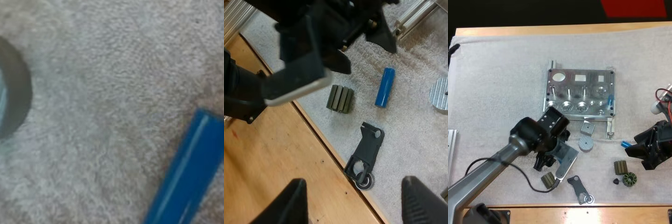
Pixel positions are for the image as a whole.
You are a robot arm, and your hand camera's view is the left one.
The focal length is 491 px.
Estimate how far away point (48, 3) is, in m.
0.209
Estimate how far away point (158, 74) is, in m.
0.204
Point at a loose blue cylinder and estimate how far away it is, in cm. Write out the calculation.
Position in the image: (184, 186)
Edge pixels: (164, 178), (203, 197)
Apparent span = sqrt((203 - 164)^2 + (197 - 178)^2) = 43 px
True span ≈ 1.7 cm
Distance = focal length * true span / apparent span = 491 * 1.7 / 43 = 19.4 cm
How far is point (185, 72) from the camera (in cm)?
20.1
